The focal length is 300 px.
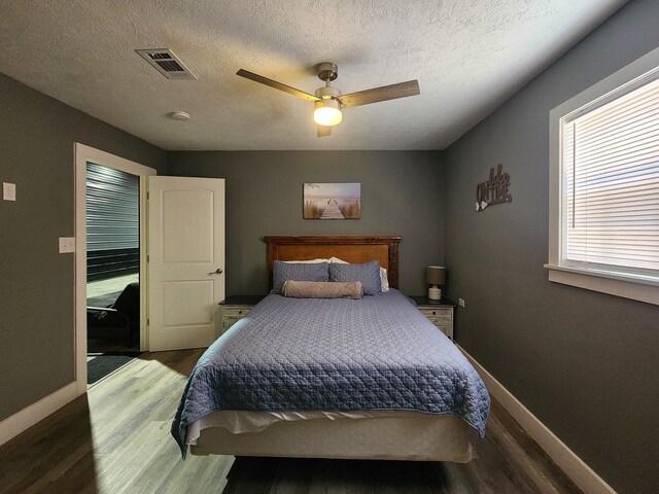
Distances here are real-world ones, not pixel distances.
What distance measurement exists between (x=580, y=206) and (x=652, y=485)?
1.32 meters

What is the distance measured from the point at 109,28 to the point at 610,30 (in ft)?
8.27

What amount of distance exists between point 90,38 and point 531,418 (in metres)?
3.54

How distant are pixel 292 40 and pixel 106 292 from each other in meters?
4.27

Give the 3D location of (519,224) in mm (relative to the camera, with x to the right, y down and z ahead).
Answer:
(1406, -164, 2211)

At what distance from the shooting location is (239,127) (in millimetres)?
2977

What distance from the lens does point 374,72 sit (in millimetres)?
1953

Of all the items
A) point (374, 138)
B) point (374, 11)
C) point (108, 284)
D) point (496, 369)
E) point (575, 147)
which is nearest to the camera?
point (374, 11)

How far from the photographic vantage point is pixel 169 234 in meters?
3.48

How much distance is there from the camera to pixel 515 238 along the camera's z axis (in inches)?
89.0

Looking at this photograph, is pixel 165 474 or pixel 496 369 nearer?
pixel 165 474

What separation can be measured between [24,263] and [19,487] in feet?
4.51

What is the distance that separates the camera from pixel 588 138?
164 cm

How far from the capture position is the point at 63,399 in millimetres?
2354

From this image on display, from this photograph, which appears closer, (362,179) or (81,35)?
(81,35)

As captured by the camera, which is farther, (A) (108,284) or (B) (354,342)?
(A) (108,284)

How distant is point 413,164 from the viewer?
3.79m

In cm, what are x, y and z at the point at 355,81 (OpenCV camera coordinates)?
(18, -114, 206)

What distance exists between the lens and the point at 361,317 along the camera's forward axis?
2352 millimetres

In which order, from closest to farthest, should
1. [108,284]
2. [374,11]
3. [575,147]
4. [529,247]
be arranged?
[374,11] < [575,147] < [529,247] < [108,284]

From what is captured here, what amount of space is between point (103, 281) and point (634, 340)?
217 inches

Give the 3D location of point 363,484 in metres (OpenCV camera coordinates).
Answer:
(0.19, 1.28, 1.61)

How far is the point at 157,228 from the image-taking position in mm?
3453
